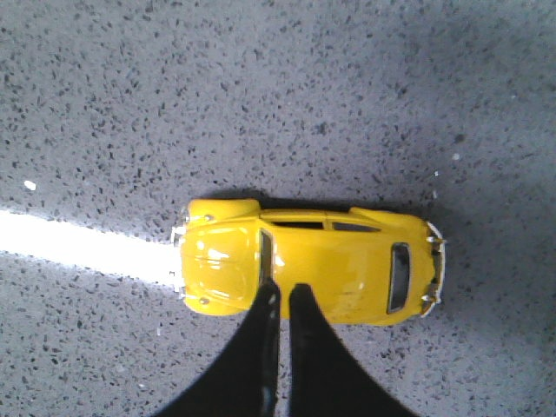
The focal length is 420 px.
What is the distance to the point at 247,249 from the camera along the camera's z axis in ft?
0.535

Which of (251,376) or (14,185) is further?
(14,185)

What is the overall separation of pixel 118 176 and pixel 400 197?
0.410 feet

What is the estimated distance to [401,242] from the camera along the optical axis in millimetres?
161

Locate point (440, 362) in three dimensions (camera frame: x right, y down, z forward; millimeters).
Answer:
(71, 73, 192)

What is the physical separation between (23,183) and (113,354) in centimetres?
8.6

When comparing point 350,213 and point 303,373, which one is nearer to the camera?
point 303,373

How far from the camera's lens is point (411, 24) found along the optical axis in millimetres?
186

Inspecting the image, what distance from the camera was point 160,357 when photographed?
0.633ft

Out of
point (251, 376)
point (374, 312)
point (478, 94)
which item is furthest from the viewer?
point (478, 94)

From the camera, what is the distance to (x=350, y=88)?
18.7 centimetres

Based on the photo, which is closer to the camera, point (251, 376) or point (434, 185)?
point (251, 376)

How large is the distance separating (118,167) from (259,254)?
0.256ft

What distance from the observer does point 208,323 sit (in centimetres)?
19.3

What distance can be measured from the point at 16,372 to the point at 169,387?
7.0 cm

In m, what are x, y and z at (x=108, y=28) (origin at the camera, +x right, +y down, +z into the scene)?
(-0.075, -0.074, 0.187)

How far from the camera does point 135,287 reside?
192 mm

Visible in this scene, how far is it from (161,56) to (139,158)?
0.150 feet

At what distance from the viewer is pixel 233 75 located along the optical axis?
0.614ft

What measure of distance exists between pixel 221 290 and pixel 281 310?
0.247 feet

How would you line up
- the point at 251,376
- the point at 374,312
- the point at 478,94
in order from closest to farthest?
the point at 251,376, the point at 374,312, the point at 478,94

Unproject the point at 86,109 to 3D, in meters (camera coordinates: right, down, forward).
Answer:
(-0.085, -0.040, 0.188)

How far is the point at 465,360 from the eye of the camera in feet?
0.629
